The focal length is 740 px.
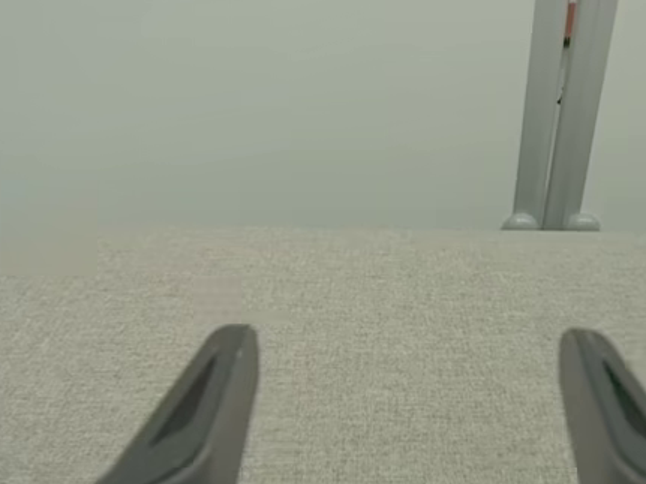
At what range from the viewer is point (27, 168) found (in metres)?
0.77

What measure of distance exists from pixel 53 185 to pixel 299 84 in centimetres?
27.5

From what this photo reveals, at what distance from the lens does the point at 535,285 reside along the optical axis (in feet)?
1.22

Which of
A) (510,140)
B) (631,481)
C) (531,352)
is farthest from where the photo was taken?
(510,140)

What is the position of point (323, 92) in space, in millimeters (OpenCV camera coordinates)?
(1, -143, 724)

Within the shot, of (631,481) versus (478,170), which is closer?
(631,481)

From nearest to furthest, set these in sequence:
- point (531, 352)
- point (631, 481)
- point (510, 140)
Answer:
1. point (631, 481)
2. point (531, 352)
3. point (510, 140)

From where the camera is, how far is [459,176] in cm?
75.5

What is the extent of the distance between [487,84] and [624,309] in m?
0.41

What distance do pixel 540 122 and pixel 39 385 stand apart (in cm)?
56.1

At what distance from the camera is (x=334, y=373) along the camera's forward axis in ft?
1.01

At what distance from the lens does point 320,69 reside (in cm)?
71.6

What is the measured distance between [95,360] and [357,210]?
47.6 centimetres

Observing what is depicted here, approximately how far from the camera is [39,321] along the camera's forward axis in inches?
14.25

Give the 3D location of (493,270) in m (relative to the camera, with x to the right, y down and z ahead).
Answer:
(0.093, 0.015, 0.392)

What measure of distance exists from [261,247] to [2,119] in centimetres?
43.9

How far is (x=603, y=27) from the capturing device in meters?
0.69

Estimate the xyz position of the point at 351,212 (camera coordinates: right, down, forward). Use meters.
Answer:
(0.031, -0.031, 0.776)

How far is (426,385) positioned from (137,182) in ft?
1.78

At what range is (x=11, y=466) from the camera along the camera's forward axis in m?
0.27

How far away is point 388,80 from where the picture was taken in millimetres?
716

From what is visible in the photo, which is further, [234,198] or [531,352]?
[234,198]
